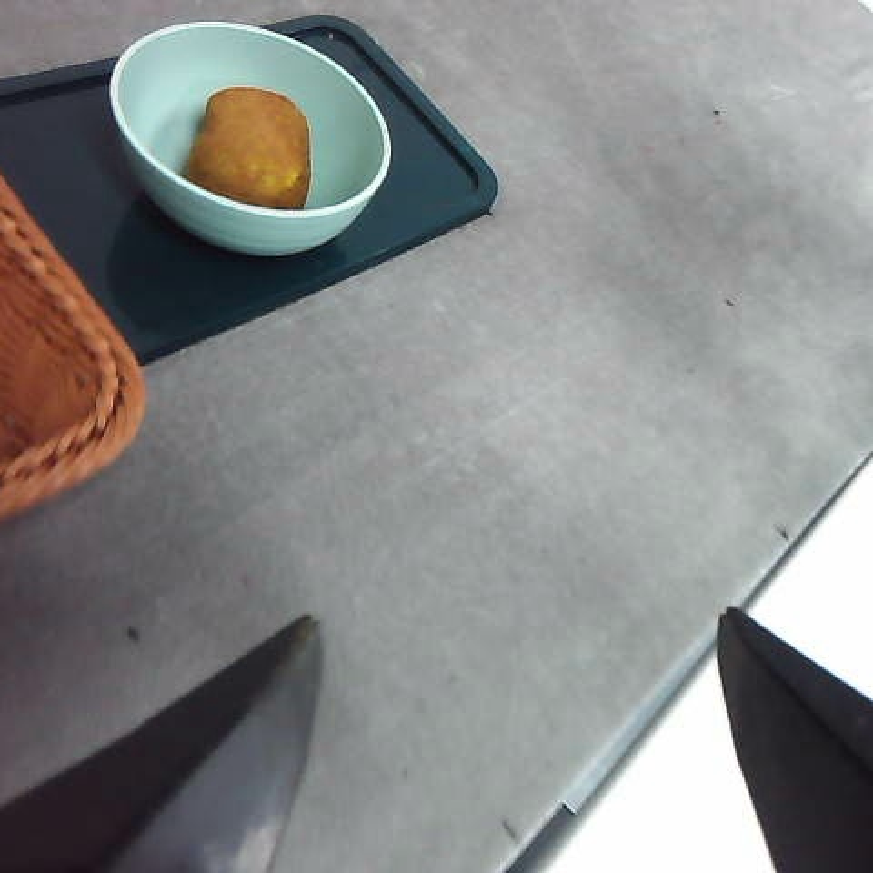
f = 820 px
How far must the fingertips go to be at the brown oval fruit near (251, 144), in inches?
My estimate: 12.8 in.
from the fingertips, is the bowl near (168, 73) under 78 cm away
yes
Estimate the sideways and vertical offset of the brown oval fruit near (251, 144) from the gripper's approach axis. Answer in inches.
You'd move 4.9 in to the left and 2.5 in up.
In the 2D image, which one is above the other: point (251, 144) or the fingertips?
In the 2D image, point (251, 144) is above the fingertips.
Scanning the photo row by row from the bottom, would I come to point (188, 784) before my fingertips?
Yes.
